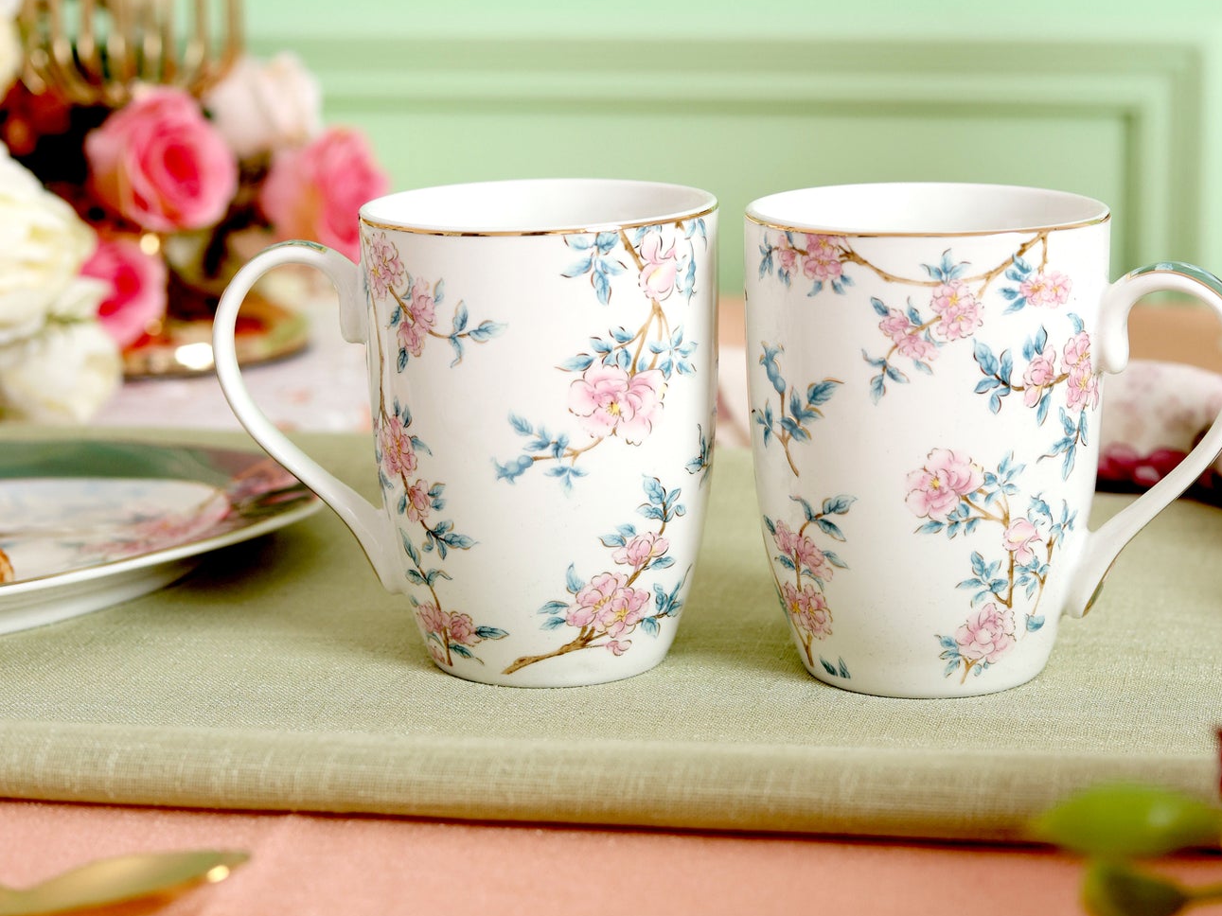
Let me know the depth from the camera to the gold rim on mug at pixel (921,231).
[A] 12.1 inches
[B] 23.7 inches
B
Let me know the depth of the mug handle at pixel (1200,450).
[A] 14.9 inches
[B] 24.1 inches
B
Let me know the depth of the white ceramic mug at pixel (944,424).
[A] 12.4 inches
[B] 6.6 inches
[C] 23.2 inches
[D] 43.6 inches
C
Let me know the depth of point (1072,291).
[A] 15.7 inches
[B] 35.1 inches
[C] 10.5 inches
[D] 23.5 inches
D
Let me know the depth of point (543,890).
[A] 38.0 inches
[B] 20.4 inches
B
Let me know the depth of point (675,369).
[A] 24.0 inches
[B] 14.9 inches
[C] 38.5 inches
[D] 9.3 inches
A
